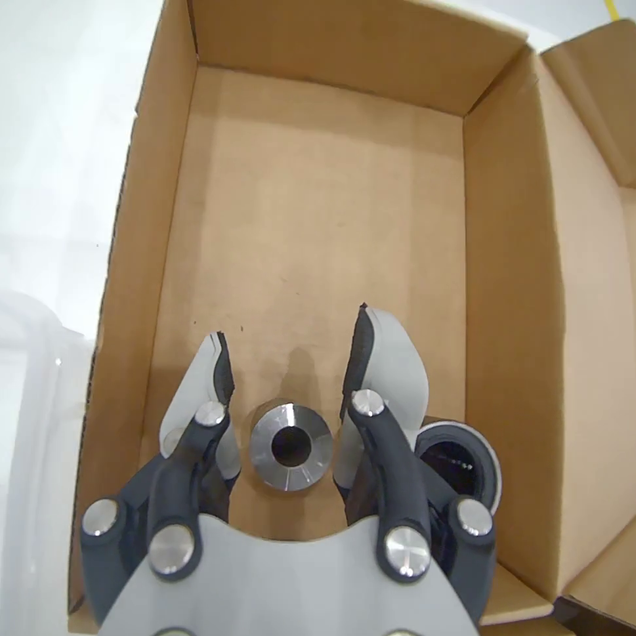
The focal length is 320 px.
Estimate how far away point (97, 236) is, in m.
0.191
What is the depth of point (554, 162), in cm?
17.0
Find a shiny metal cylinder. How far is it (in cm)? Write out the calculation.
Position in the image: (290, 451)
Edges: (291, 403), (291, 491)
Span in pixels = 491 − 403 = 88 px
Physical span ≈ 3.9 cm
Depth = focal length × physical span ÷ span in pixels = 320 × 3.9 ÷ 88 = 14.2 cm
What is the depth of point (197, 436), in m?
0.083
